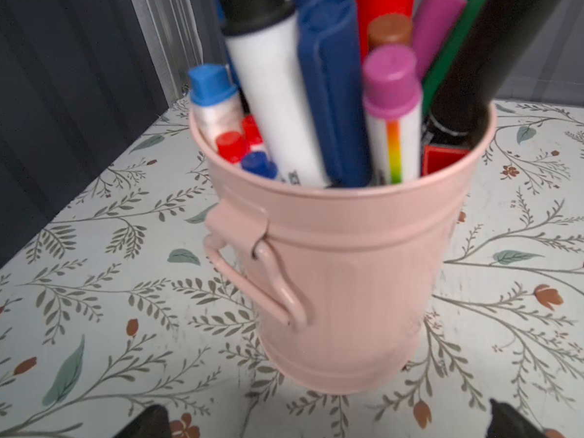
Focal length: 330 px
Before approaching the pink cup, how far must I move horizontally and vertically to be lined up? A rough figure will do.
Answer: That's 0.00 metres to the right and 0.04 metres up.
Teleop check — nudging the hand 0.03 metres forward, would it still be short of the pink cup?
Answer: no
